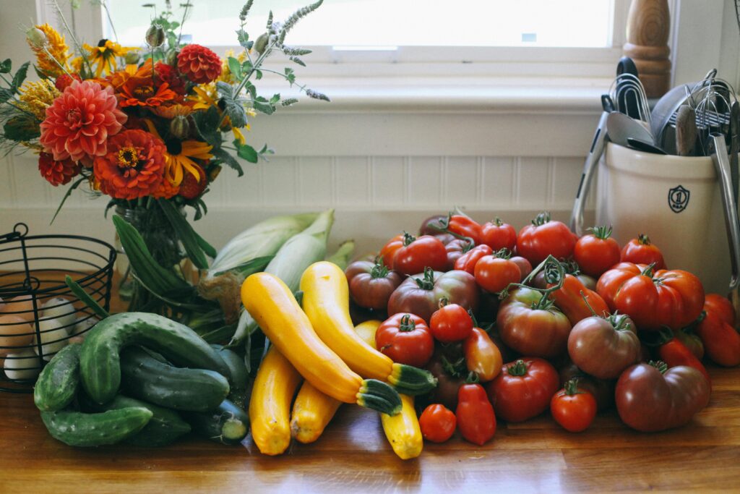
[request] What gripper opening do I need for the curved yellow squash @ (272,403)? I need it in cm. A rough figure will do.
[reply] I'd say 4 centimeters.
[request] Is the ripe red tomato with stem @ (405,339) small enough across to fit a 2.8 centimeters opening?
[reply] Nope.
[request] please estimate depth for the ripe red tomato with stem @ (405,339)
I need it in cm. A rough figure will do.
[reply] 124 centimeters from the camera.
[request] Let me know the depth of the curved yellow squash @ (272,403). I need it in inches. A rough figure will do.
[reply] Roughly 47 inches.
